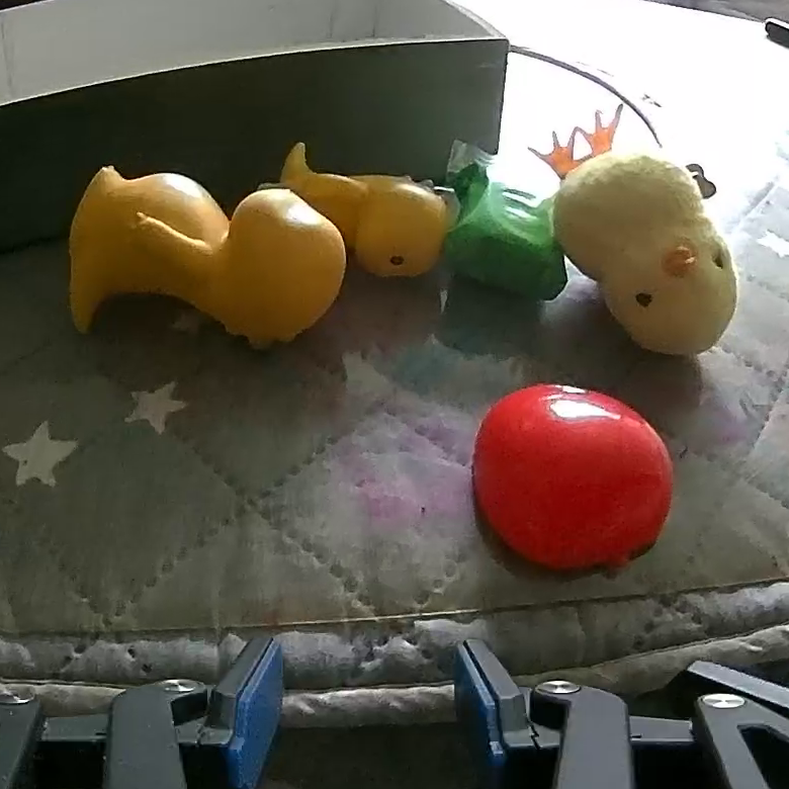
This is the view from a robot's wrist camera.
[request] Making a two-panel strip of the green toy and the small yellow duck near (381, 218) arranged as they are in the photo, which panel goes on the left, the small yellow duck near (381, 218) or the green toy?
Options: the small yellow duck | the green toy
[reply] the small yellow duck
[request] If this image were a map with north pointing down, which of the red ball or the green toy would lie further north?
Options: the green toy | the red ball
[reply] the red ball
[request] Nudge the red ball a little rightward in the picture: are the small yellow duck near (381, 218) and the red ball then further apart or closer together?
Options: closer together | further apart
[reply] further apart
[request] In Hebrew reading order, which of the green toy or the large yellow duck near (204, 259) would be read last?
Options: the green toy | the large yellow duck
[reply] the large yellow duck
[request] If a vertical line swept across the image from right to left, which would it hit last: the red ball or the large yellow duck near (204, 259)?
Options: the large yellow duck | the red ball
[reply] the large yellow duck
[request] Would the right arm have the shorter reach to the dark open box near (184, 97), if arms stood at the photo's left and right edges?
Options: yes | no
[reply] no
